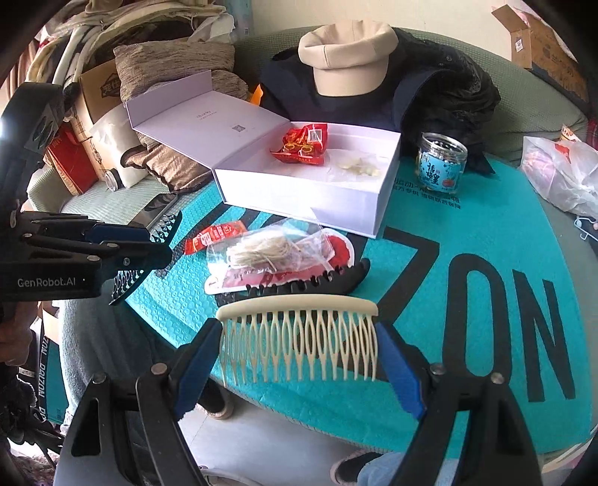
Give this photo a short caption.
Robot gripper working over a cluttered turquoise mat

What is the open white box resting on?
It is resting on a turquoise mat with large dark lettering.

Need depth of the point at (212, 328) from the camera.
Approximately 9.6 centimetres

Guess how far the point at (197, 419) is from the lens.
Approximately 46.5 centimetres

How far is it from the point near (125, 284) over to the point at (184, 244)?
Approximately 13.2 centimetres

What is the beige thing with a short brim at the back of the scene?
A cap

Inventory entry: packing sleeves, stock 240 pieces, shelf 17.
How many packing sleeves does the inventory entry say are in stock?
The entry says 240 pieces are in stock.

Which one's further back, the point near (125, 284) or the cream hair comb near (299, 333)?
The point near (125, 284)

